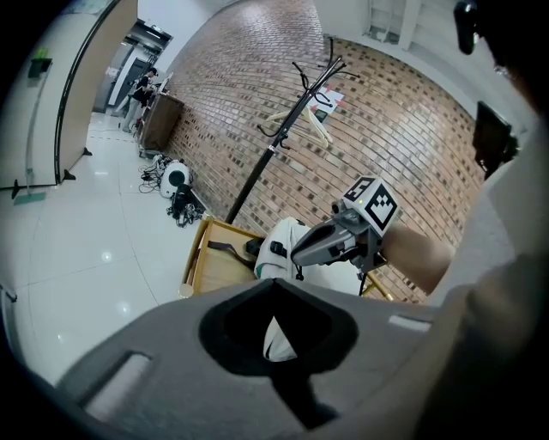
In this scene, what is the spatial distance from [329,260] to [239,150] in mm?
1226

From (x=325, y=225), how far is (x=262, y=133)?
1090mm

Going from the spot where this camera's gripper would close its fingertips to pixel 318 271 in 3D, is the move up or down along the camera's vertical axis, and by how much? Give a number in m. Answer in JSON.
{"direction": "down", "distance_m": 0.098}

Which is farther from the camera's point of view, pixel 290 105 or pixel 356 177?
pixel 290 105

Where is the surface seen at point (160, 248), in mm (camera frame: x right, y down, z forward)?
(-867, 243, 790)

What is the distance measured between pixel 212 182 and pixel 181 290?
4.433 ft

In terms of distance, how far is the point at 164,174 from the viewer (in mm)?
1102

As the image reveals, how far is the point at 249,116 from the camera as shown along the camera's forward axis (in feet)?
3.416

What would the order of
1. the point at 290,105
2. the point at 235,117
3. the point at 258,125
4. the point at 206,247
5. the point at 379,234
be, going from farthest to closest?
the point at 235,117
the point at 290,105
the point at 258,125
the point at 206,247
the point at 379,234

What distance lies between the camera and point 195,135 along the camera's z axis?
4.500 ft

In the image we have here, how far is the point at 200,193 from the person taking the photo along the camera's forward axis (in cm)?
139.4

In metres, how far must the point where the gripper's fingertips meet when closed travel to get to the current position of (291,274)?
0.205

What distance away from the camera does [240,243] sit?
15.51 inches

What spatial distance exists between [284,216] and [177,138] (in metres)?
2.083

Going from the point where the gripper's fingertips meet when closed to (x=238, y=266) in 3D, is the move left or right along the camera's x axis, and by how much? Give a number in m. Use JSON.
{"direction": "left", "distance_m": 0.099}

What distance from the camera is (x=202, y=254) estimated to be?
255 millimetres

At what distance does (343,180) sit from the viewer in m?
0.810

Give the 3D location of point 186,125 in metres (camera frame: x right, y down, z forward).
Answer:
(-1.285, -1.349, 1.446)

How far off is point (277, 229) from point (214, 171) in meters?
1.217

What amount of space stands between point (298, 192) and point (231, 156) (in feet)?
2.492

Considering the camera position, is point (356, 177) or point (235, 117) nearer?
point (356, 177)

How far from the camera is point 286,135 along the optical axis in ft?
2.047

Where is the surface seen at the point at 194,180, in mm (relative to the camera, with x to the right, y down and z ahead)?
(-989, -458, 1426)

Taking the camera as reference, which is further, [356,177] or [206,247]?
[356,177]

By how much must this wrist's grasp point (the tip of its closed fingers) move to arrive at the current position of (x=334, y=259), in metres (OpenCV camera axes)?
(0.088, 0.013, 0.079)

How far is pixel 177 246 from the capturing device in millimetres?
901

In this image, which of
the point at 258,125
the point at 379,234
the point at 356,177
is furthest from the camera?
the point at 356,177
